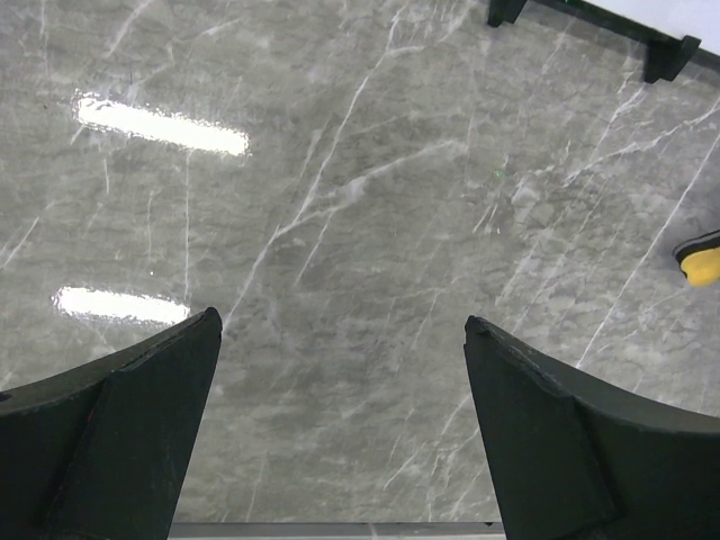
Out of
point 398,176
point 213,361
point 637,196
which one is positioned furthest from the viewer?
point 637,196

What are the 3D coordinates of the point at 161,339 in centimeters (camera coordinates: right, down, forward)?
(-5.1, 1.7, 11.4)

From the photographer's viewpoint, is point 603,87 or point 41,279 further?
point 603,87

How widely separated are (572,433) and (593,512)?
0.48 inches

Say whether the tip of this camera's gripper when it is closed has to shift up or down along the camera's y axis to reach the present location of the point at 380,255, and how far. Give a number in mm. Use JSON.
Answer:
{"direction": "up", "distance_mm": 30}

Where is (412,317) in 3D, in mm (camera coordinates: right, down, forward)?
(42, 35, 340)

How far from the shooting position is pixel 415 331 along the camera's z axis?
34.3 cm

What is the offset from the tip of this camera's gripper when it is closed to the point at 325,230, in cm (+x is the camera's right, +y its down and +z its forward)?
(-1.7, -4.8, 16.2)

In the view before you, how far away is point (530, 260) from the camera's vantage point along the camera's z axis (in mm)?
361

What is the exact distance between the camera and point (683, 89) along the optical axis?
0.375m

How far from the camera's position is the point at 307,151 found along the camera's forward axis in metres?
0.300

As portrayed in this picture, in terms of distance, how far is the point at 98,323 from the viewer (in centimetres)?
28.2

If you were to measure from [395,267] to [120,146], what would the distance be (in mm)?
198

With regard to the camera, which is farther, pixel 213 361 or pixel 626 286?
pixel 626 286

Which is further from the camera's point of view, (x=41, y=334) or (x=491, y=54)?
(x=491, y=54)

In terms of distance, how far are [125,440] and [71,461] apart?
0.017 metres

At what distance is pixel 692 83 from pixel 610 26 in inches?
3.90

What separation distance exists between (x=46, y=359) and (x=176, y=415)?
0.222 meters

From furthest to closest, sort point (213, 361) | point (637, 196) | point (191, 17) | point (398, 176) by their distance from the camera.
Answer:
point (637, 196), point (398, 176), point (191, 17), point (213, 361)

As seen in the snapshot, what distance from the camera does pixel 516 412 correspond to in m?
0.101

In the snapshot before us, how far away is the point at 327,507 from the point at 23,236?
0.287 metres

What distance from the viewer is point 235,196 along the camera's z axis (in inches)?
11.48

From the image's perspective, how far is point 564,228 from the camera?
0.365 meters

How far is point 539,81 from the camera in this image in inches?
13.28

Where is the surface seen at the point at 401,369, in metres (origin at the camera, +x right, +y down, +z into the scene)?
(0.033, 0.076, 0.345)

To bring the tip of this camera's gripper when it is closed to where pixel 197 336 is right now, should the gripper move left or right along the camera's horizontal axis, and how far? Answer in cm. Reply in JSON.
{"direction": "left", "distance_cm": 4.1}

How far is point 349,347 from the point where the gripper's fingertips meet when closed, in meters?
0.185
